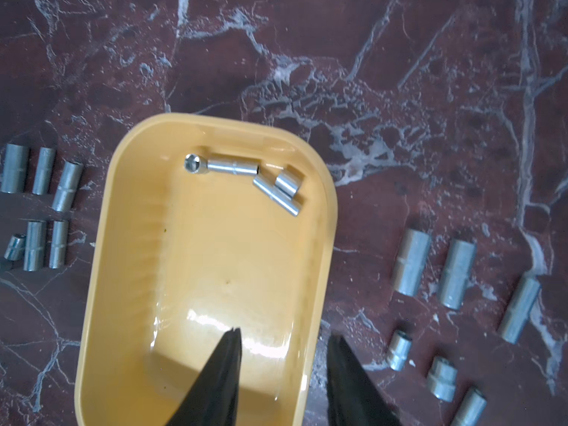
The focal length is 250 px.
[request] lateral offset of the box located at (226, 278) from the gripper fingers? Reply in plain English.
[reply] My estimate is 51 millimetres to the left.
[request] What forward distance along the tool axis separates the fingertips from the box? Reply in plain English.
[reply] Estimated 115 millimetres.
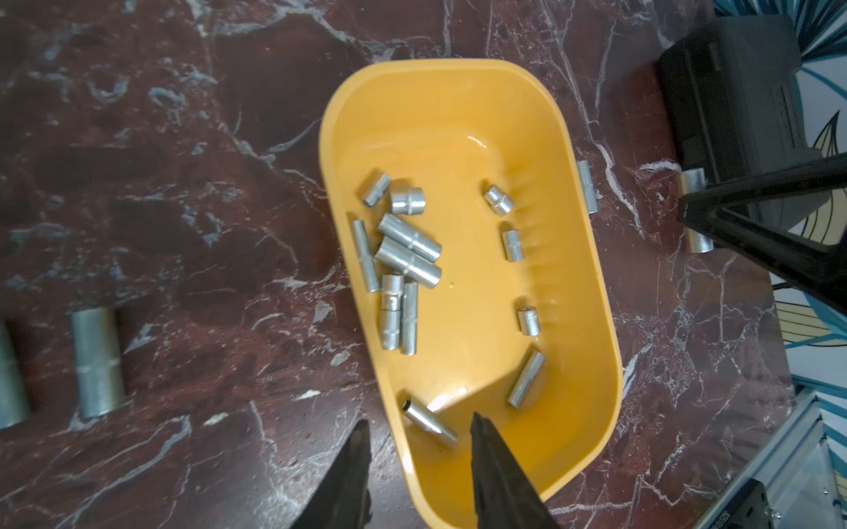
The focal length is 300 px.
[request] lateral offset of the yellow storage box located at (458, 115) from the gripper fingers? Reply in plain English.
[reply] My estimate is 26 millimetres to the right.
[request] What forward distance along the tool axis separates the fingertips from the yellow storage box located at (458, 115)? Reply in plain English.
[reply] Estimated 178 millimetres.
